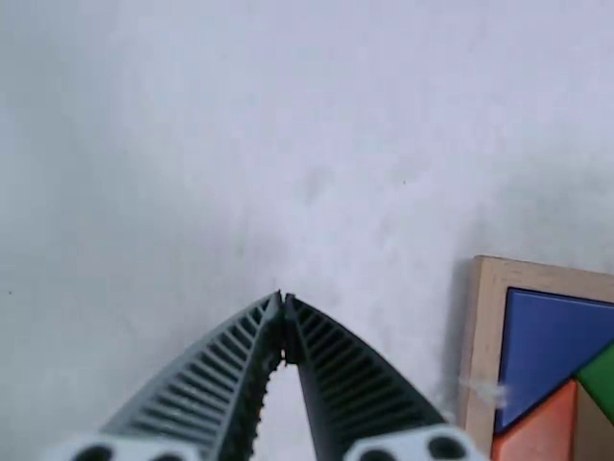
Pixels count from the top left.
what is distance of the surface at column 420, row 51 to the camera 16.3 cm or so.
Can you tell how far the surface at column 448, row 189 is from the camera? 15.8 cm from the camera.
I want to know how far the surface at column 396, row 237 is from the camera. Its depth is about 15.6 cm.
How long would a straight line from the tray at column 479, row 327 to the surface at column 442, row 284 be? The distance is about 1.9 cm.
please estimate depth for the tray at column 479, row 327 14.4 cm or so.
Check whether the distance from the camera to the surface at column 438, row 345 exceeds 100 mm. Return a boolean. True
